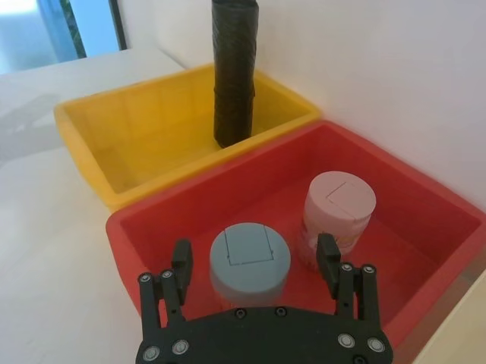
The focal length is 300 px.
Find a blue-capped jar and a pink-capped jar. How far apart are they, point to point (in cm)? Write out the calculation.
Blue-capped jar: at (250, 262), depth ≈ 17.4 cm
Pink-capped jar: at (339, 202), depth ≈ 21.4 cm
Gap in the image plane ≈ 7.3 cm
Depth gap = 21.4 - 17.4 = 4.0 cm
Distance = √(gap in the image plane² + depth gap²) = √(7.3² + 4.0²) = 8.3 cm
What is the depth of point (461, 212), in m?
0.23
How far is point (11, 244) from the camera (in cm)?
27.5
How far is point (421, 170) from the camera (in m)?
0.27
